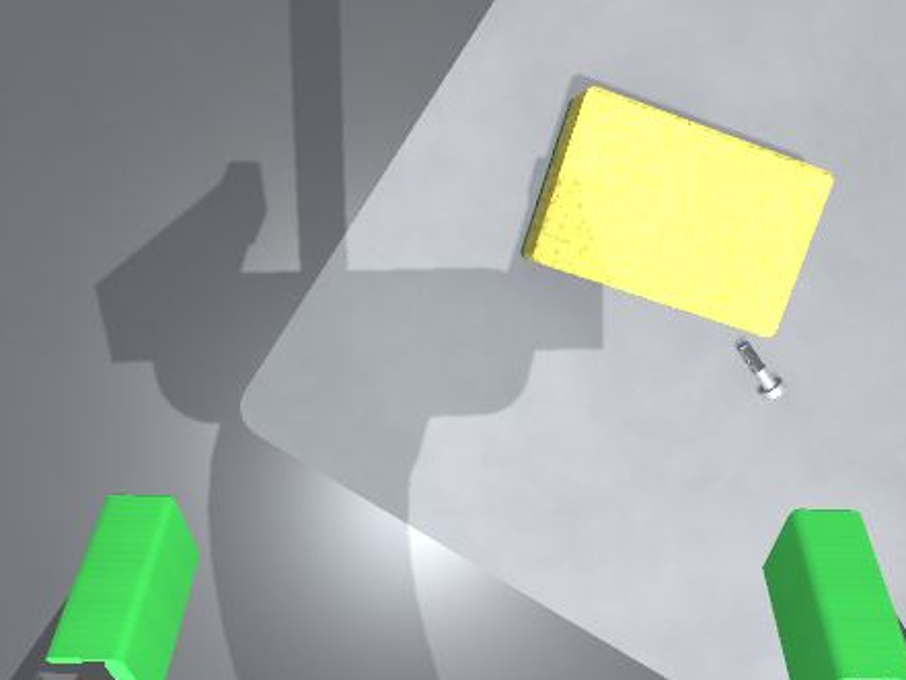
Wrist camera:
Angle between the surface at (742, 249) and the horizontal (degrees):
0
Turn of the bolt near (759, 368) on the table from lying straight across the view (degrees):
52
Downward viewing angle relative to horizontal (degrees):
81
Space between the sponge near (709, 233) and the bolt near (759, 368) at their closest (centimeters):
0.6
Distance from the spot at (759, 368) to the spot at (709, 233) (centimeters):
7.2
